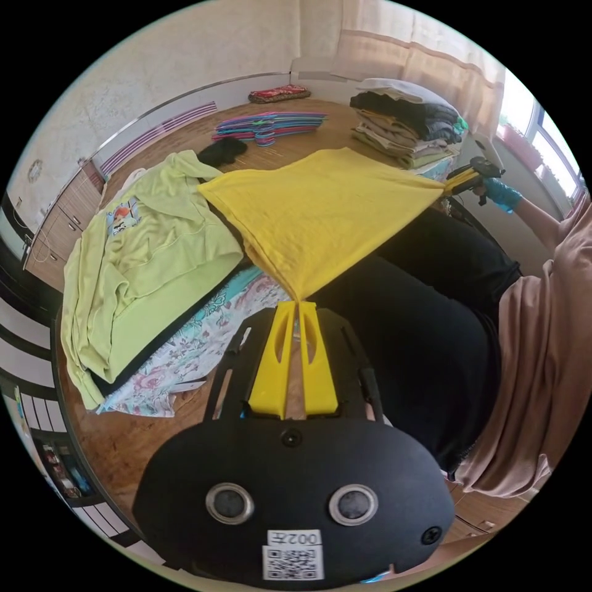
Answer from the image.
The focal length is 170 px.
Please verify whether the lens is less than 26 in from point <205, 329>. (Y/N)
Y.
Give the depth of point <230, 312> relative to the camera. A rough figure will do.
Around 14 in.
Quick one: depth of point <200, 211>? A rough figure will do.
Around 10 in.
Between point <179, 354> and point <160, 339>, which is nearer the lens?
Point <160, 339>.
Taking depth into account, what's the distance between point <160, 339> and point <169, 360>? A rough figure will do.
Around 3 in.
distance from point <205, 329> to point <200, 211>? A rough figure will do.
Around 9 in.
